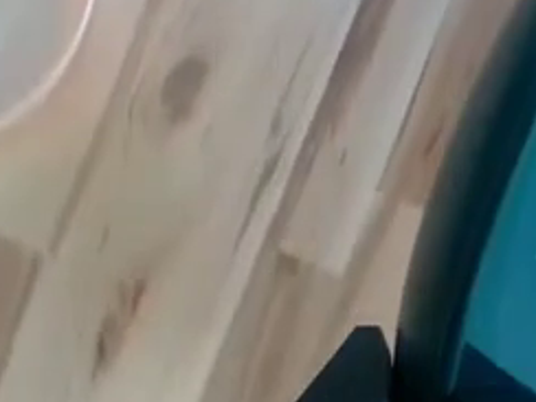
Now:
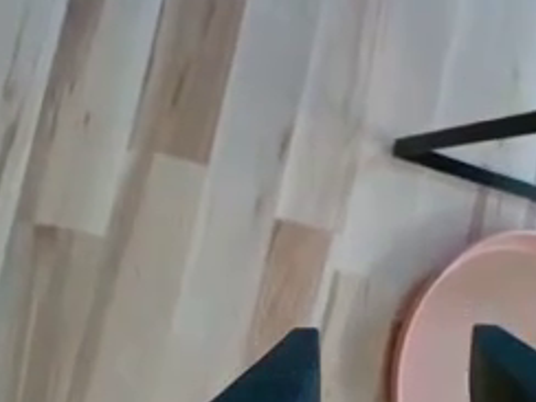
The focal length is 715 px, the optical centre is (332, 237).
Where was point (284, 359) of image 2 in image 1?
on the gripper
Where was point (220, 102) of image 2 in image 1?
hidden
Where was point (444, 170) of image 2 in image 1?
out of view
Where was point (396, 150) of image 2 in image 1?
out of view
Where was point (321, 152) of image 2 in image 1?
out of view
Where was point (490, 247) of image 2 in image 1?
out of view
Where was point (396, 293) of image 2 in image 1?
out of view
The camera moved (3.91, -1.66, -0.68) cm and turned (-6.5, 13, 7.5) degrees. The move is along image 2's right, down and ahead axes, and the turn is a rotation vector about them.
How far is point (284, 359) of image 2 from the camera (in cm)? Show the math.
Match in image 1: it moves with the camera, so can't triangulate
Depth ≈ 9.2 cm
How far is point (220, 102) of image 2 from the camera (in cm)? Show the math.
Match in image 1: hidden, so can't triangulate
Depth ≈ 38.9 cm
